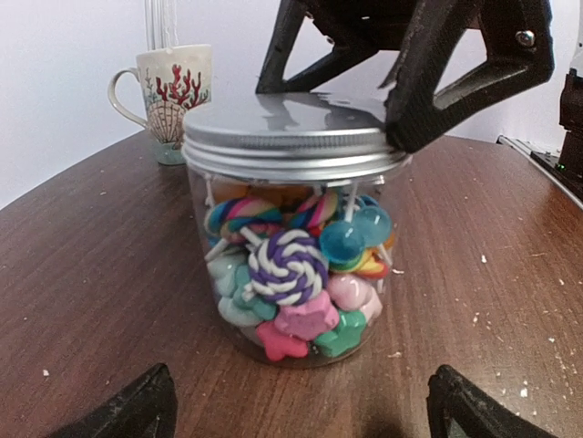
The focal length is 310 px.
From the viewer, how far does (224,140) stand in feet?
0.25

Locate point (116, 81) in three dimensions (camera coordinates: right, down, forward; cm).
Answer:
(-23.0, -18.4, 30.8)

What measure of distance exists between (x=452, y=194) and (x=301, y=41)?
0.43m

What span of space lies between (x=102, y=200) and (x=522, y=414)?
14.47 inches

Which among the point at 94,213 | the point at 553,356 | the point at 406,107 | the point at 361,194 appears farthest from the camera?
the point at 94,213

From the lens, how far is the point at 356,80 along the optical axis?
0.53 meters

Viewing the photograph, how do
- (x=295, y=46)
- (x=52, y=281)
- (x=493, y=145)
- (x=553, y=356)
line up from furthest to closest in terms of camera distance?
(x=295, y=46) → (x=493, y=145) → (x=52, y=281) → (x=553, y=356)

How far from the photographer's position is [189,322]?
14.6 cm

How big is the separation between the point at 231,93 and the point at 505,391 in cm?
64.5

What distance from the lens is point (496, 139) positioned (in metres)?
0.52

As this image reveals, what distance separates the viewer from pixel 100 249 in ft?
0.65

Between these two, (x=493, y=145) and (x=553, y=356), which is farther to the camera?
(x=493, y=145)

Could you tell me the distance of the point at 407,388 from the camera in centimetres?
11.3

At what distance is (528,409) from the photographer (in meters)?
0.09

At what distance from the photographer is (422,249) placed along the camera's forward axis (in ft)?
0.65

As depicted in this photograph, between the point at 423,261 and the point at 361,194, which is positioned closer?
the point at 361,194

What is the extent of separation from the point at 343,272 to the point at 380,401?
59 mm

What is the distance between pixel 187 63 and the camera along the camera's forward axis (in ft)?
0.93

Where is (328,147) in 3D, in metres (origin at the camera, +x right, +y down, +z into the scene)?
(0.007, -0.020, 0.073)

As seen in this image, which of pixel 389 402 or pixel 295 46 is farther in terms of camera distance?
pixel 295 46

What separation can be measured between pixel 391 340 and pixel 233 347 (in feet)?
0.24

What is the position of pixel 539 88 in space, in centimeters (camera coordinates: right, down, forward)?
(48.4, -28.2, 44.2)

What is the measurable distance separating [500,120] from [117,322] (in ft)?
2.22
